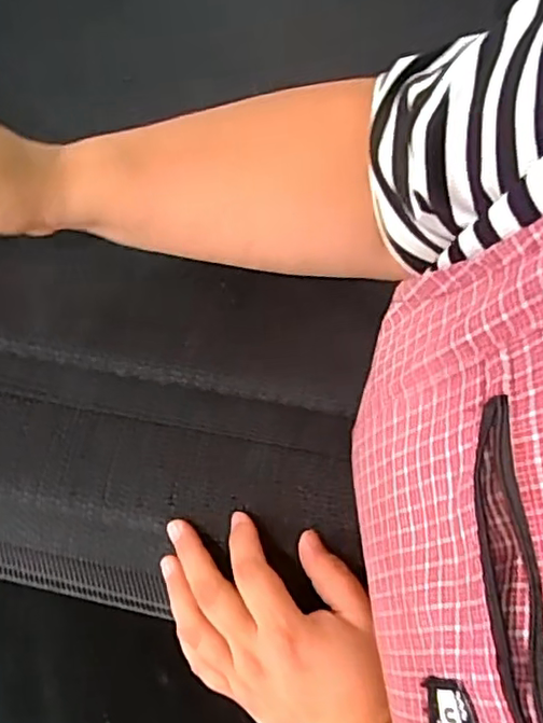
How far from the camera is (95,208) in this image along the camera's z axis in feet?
1.261

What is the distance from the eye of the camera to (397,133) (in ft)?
1.187

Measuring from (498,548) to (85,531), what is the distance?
0.810ft

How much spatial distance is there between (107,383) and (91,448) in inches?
1.79

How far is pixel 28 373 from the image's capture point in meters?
0.408

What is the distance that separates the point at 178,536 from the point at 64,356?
0.477 ft

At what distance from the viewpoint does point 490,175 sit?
31.6 centimetres

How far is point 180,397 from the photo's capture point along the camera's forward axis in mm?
418

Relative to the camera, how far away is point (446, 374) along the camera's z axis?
0.274 m

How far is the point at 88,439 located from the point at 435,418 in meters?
0.229

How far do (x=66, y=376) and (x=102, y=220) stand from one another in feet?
0.338

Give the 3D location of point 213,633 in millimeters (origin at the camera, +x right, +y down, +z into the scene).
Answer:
(-34, 157, 344)

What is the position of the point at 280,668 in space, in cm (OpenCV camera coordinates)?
(0.3, 16.7, 32.7)

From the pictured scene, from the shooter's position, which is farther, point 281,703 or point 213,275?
point 213,275

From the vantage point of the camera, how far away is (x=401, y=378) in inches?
11.72

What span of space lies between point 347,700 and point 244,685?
0.187 feet

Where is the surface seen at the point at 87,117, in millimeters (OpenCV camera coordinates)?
(-174, -217, 597)

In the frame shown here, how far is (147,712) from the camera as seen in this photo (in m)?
0.358

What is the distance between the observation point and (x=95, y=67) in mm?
597
